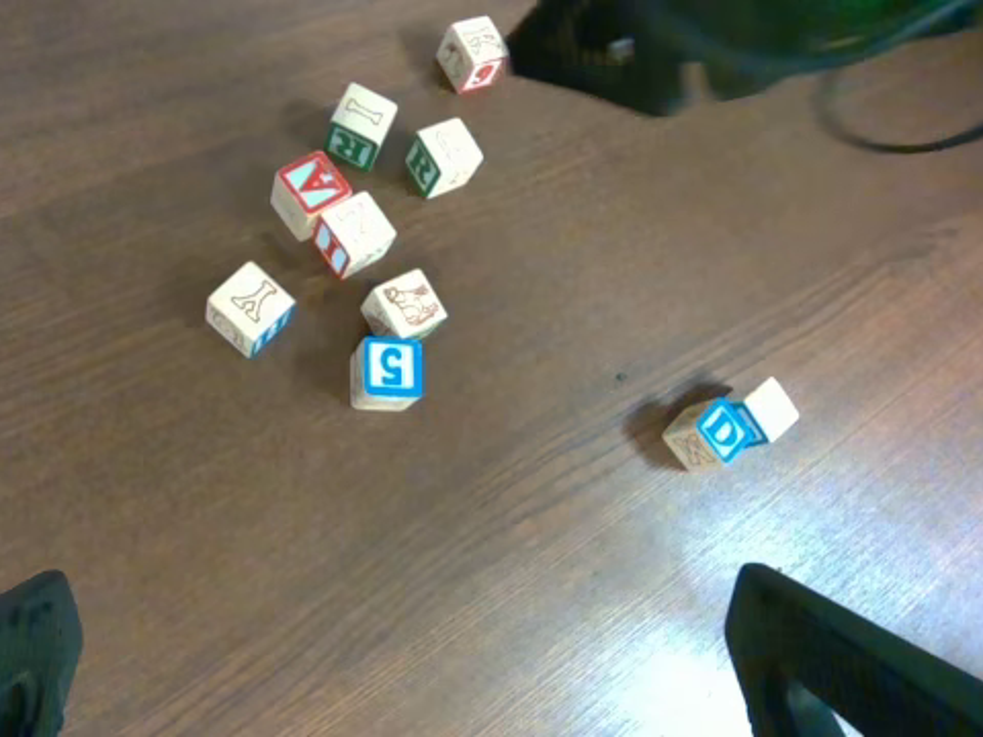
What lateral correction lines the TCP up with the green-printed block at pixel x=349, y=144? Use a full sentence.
With respect to the gripper tips, the lateral displacement of the green-printed block at pixel x=349, y=144 is 1.3 inches to the left.
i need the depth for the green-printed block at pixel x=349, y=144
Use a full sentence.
In camera coordinates, the green-printed block at pixel x=349, y=144 has a depth of 14.6 inches.
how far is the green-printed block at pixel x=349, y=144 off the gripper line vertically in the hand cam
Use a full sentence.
To bring the jaws onto the green-printed block at pixel x=349, y=144 vertically in the wrist view, the gripper should travel 0.9 inches up.
